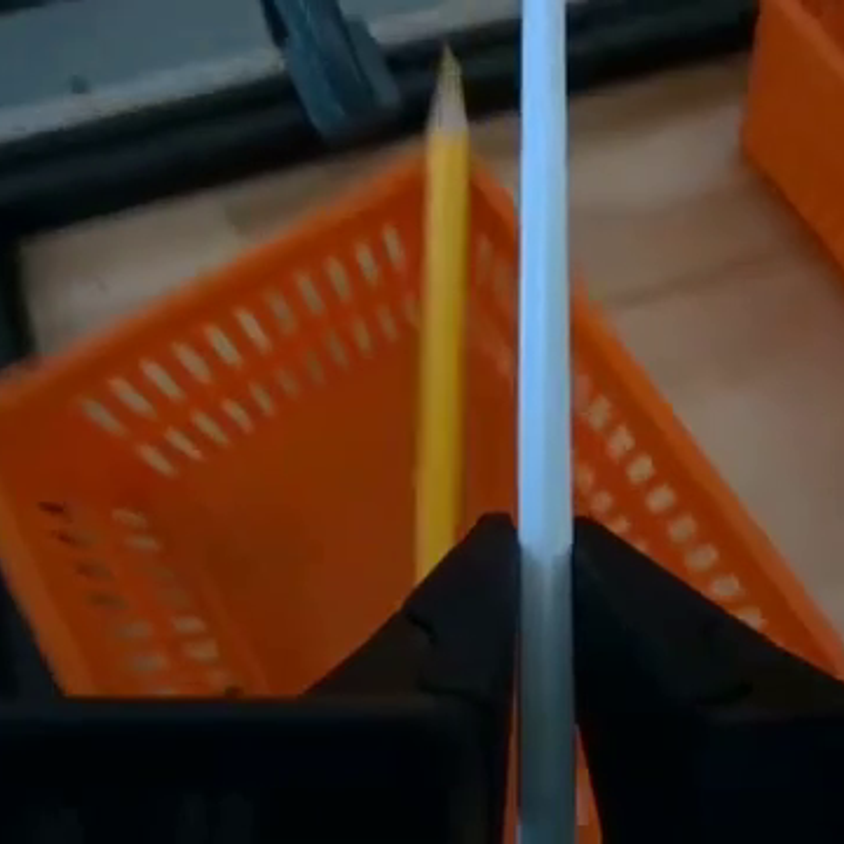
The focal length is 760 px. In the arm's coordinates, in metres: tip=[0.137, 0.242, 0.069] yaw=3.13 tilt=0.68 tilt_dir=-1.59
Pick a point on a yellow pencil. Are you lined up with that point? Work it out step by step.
Yellow pencil: at (441, 317)
Going straight down, the gripper lands at: (523, 614)
Gap right in the image ≈ -0.018 m
Gap up in the image ≈ 0.051 m
Image right, in the arm's axes = (cos(yaw), sin(yaw)) = (cos(3.13), sin(3.13)) = (-1.000, 0.012)
Image up, in the arm's axes = (-sin(yaw), cos(yaw)) = (-0.012, -1.000)
Move = gap right × image right + gap up × image up = -0.018 × (-1.000, 0.012) + 0.051 × (-0.012, -1.000) = (0.017, -0.051) m
Goal = tip + move = (0.137, 0.242) + (0.017, -0.051) = (0.154, 0.191) m
Distance to move = √(0.017² + (-0.051)²) = 0.054 m
Lined up (within 0.02 m)? 0.054 ≥ 0.02, so no
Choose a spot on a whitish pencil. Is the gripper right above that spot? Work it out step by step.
Whitish pencil: at (540, 282)
Going straight down, the gripper lands at: (523, 614)
Gap right in the image ≈ -0.002 m
Gap up in the image ≈ 0.035 m
Image right, in the arm's axes = (cos(yaw), sin(yaw)) = (cos(3.13), sin(3.13)) = (-1.000, 0.012)
Image up, in the arm's axes = (-sin(yaw), cos(yaw)) = (-0.012, -1.000)
Move = gap right × image right + gap up × image up = -0.002 × (-1.000, 0.012) + 0.035 × (-0.012, -1.000) = (0.002, -0.035) m
Goal = tip + move = (0.137, 0.242) + (0.002, -0.035) = (0.139, 0.207) m
Distance to move = √(0.002² + (-0.035)²) = 0.035 m
Lined up (within 0.02 m)? 0.035 ≥ 0.02, so no
